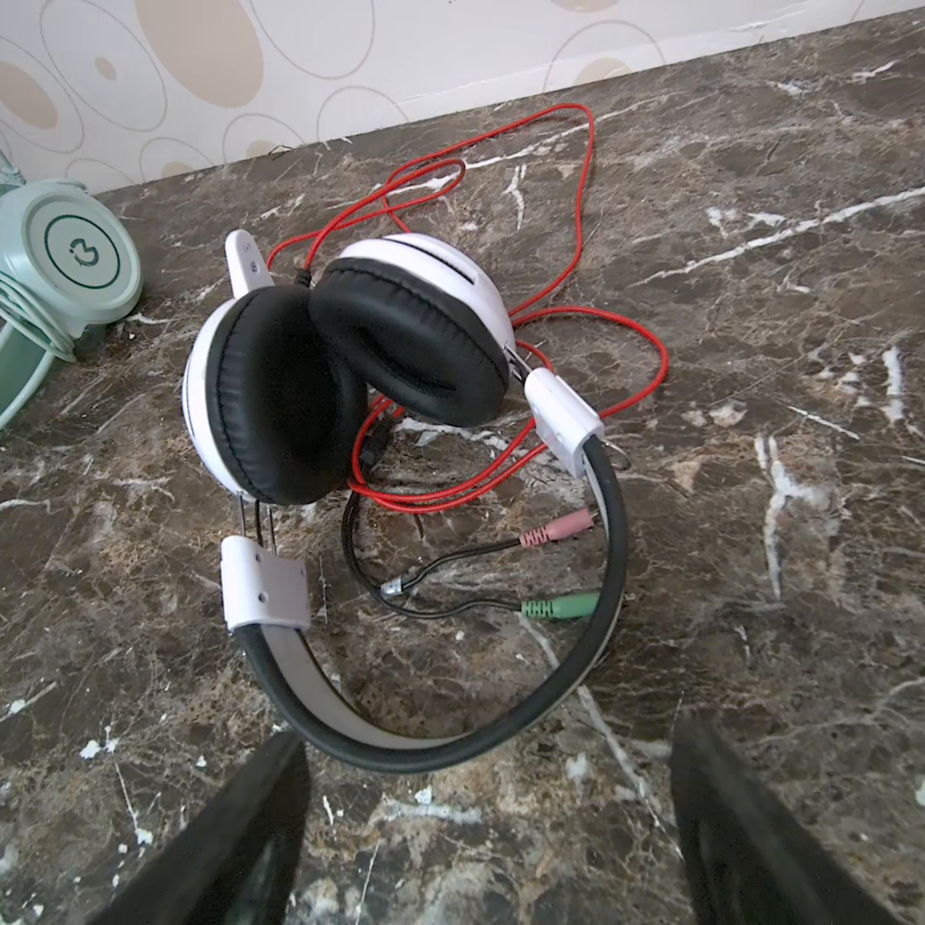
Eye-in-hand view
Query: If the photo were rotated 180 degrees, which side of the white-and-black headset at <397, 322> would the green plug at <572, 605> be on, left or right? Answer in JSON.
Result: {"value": "left"}
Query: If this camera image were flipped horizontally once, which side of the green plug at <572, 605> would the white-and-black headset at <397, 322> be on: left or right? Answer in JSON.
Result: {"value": "right"}
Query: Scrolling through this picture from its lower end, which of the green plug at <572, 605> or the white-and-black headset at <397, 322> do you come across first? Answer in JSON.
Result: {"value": "the green plug"}
